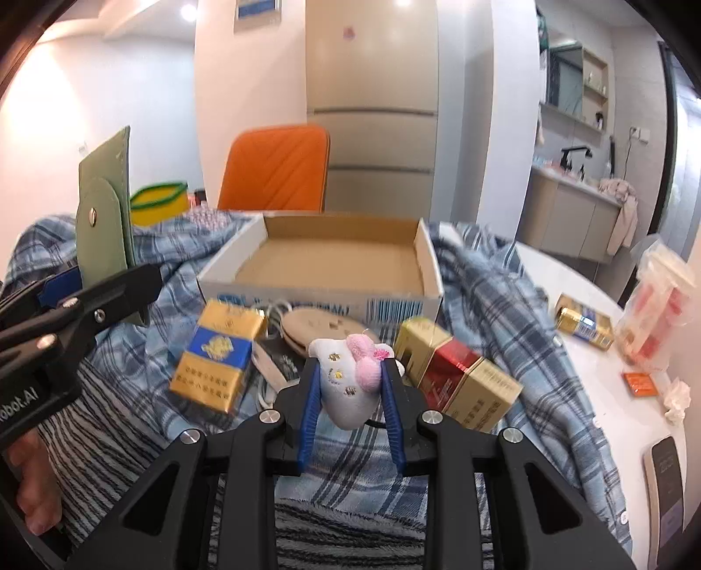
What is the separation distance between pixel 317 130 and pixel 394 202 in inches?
25.69

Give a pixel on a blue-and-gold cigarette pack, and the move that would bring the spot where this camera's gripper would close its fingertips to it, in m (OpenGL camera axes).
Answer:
(217, 364), offset (-0.099, -0.014, -0.048)

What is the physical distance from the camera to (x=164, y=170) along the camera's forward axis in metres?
2.278

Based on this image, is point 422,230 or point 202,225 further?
point 202,225

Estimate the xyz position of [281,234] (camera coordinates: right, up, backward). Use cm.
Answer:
(-10.8, 9.5, -40.6)

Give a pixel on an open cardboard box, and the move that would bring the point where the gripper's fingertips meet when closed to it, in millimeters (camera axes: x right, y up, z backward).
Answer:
(324, 263), offset (-34, 78, -216)

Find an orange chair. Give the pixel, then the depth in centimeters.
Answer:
[276,167], 55.7 centimeters

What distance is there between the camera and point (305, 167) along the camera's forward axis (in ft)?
1.685

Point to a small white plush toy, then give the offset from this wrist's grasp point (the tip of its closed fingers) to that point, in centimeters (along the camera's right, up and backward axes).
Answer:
(346, 386), offset (-0.3, -0.3, 1.7)

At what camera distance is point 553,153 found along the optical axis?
1167 millimetres

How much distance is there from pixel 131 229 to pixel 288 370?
12.3 centimetres

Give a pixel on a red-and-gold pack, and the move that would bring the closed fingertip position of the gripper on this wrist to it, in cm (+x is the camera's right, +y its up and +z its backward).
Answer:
(460,377), offset (6.5, -1.2, -1.7)

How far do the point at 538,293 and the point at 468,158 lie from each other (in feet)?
4.106

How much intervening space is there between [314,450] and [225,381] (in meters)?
0.079

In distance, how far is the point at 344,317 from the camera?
0.239 meters

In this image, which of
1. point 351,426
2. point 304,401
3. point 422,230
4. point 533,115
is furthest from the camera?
point 533,115

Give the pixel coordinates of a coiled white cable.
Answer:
(276, 316)

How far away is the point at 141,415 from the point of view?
154mm

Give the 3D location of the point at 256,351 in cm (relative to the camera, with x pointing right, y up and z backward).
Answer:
(-6.7, -4.0, -18.1)

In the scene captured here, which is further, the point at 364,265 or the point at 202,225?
the point at 202,225

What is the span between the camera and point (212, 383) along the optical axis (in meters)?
0.167

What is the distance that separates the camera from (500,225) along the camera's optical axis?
1.138 meters

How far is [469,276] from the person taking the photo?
276 millimetres
